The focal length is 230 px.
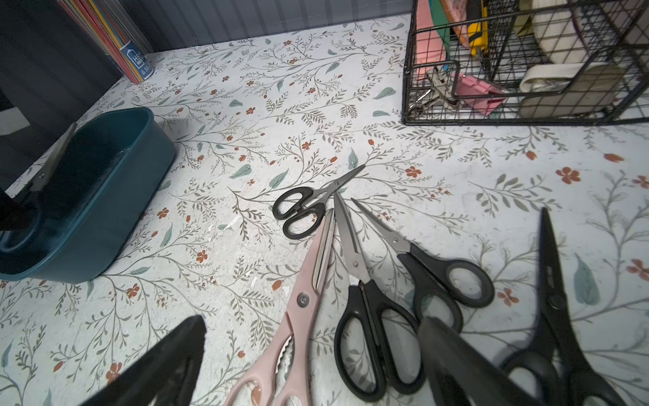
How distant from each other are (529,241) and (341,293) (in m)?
0.17

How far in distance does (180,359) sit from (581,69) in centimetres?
33.6

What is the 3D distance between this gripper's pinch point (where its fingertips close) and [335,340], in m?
0.11

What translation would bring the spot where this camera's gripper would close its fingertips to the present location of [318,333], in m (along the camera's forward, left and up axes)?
(0.103, -0.003, -0.059)

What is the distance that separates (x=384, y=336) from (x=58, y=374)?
0.34 meters

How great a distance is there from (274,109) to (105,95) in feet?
1.77

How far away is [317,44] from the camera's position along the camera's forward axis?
0.45 m

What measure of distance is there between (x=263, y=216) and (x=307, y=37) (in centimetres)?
39.3

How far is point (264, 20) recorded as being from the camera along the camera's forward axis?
532 mm

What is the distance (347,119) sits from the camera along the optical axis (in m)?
0.32

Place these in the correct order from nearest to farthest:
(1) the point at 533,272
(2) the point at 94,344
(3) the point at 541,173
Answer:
(1) the point at 533,272 → (3) the point at 541,173 → (2) the point at 94,344

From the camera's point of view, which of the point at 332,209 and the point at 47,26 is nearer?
the point at 332,209

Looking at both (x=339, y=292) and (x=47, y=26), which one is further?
(x=47, y=26)

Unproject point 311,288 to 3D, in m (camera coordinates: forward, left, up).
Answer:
(0.214, 0.003, -0.078)

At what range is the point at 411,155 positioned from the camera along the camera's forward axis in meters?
0.26

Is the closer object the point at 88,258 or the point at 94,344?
the point at 94,344

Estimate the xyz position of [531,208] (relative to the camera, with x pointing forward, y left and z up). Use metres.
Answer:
(0.203, -0.194, -0.008)

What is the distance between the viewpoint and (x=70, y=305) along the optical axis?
280 mm

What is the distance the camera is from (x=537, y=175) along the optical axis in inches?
8.49

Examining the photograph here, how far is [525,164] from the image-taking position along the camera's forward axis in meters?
0.22

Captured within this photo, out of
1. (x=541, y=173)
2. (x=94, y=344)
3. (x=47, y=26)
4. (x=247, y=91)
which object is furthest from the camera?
(x=47, y=26)

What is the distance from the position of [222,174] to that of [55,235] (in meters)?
0.26

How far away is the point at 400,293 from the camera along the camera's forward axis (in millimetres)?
197

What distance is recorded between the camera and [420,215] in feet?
0.74

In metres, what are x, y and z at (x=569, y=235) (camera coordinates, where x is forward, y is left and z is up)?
(0.185, -0.208, -0.028)

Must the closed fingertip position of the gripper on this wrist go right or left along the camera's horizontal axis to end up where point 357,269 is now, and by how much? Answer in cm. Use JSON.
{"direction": "right", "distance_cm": 3.9}

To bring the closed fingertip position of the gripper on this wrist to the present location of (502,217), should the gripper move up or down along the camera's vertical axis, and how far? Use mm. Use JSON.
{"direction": "up", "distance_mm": 35}
